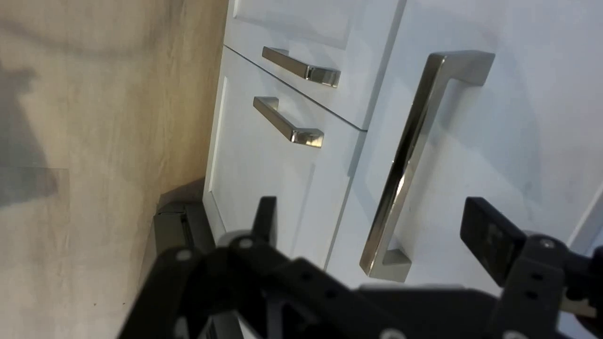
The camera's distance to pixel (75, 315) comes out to 979 millimeters.
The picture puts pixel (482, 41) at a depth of 174 millimeters.
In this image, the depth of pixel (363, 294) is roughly 91 millimeters.
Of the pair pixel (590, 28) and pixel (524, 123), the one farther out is pixel (524, 123).
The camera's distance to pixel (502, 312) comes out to 76 millimeters.
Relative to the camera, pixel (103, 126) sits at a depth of 798 millimeters.
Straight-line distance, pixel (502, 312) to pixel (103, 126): 892 millimeters.
